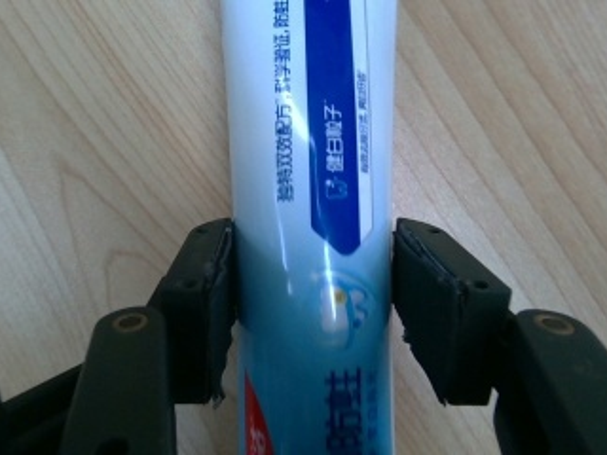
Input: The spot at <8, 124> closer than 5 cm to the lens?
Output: no
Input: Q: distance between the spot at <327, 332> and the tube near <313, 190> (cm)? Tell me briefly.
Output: Taking depth into account, the spot at <327, 332> and the tube near <313, 190> are 2.8 cm apart.
